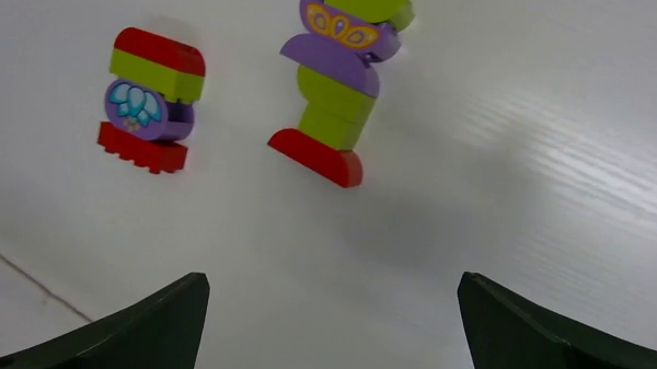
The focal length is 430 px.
### Compared with the spot now at the image centre, does the yellow-green brick located at (181, 87) slip out of the picture earlier or later when the camera turns right?
earlier

### Relative to the yellow-green brick located at (181, 87), which way, right or left in the camera view, is the gripper's sideways misalignment?
right

### If someone blew on the purple flower-printed brick located at (137, 108) from the side facing away from the middle of the photo, which way would it drift in the image, right or left?
right

